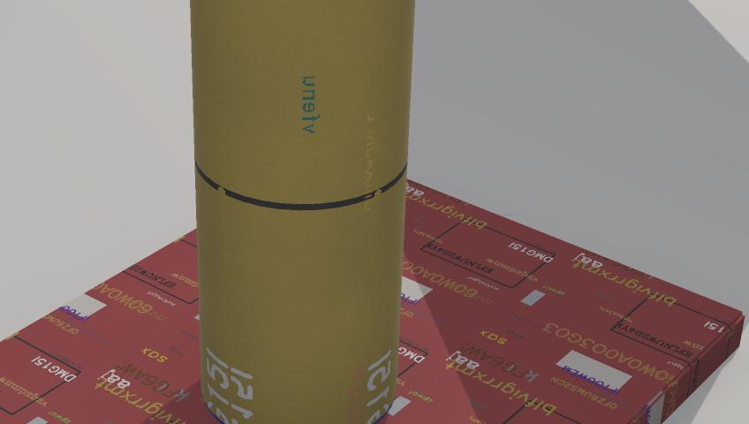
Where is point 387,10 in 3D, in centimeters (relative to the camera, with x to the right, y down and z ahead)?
(0.3, -4.5, 36.1)

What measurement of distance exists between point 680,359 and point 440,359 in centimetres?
6.9

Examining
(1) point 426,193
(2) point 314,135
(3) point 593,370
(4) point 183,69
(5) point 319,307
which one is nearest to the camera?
(2) point 314,135

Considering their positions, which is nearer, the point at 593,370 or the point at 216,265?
the point at 216,265

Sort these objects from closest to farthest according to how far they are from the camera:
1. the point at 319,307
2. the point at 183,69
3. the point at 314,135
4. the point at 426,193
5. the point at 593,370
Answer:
the point at 314,135, the point at 319,307, the point at 593,370, the point at 426,193, the point at 183,69

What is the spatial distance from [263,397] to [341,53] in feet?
0.321

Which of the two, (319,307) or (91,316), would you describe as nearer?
(319,307)

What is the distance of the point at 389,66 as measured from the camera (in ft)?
1.214

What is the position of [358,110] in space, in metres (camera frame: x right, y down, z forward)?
(-0.004, -0.023, 0.369)

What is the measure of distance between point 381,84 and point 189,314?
130mm

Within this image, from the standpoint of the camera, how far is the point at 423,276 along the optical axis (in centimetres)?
49.3

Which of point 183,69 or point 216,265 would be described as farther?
point 183,69

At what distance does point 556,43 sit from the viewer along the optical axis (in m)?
0.674

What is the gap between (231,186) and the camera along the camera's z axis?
38.1cm

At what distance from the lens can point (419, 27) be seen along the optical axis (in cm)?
68.4

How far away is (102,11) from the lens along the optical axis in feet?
2.256

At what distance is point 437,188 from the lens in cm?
56.5

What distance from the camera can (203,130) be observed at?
38.2 centimetres

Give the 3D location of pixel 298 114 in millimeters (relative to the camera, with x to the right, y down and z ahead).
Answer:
(-17, -22, 365)

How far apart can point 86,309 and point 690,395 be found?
178mm

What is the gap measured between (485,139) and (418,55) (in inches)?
2.98

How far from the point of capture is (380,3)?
359 mm
